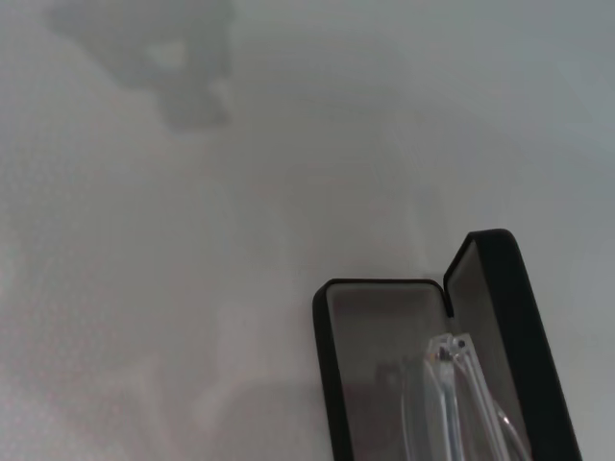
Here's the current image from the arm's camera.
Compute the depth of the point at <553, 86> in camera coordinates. Its depth is about 424 mm.
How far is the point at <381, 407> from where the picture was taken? 250 mm.
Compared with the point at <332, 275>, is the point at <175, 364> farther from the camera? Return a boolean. false
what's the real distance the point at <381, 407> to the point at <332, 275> It's about 67 mm.
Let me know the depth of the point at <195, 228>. I'd say 272 mm.
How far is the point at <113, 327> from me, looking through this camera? Looks like 240 mm.
